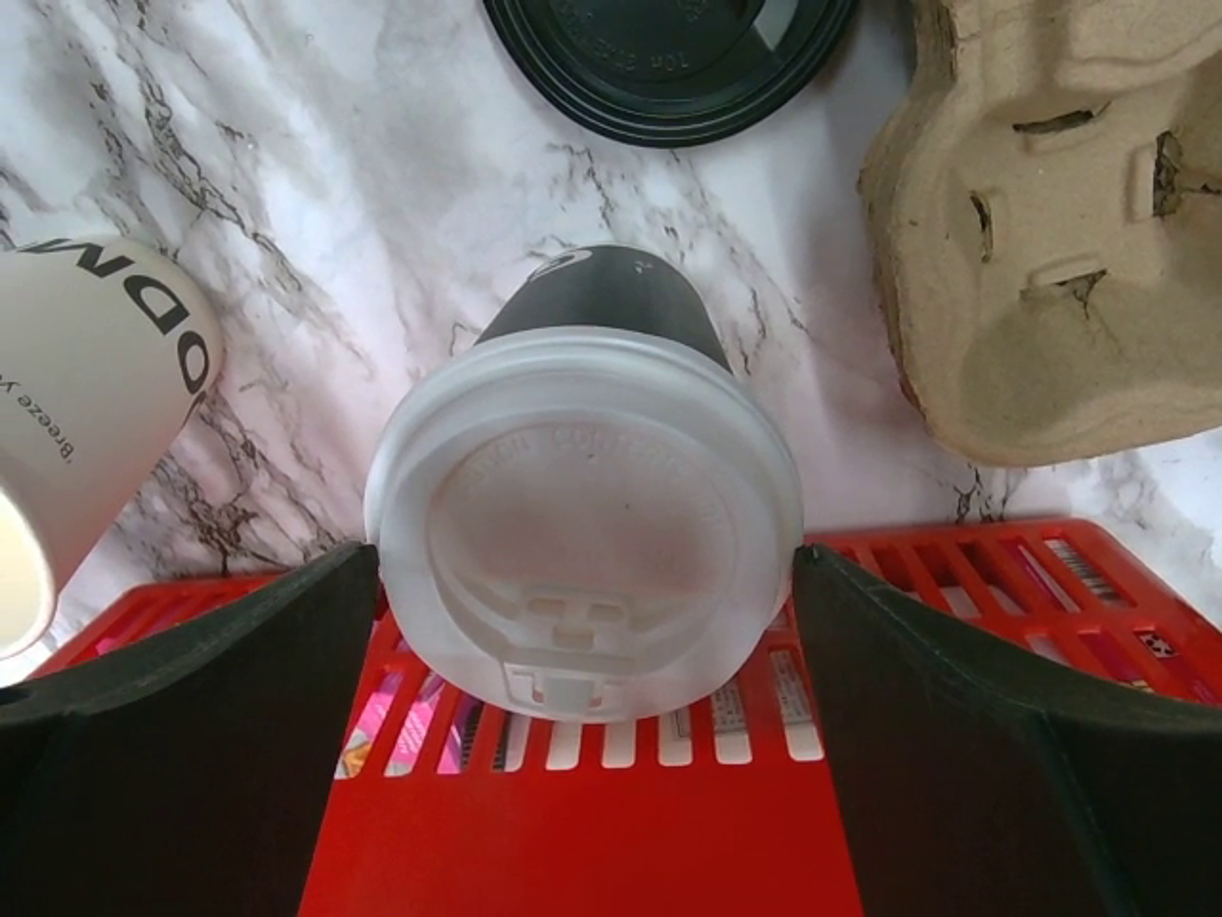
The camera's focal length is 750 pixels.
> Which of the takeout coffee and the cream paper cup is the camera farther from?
the cream paper cup
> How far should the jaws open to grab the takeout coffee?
about 0.085 metres
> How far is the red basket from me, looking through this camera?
about 0.175 metres
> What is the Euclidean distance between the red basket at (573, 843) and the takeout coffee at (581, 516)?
about 0.083 metres
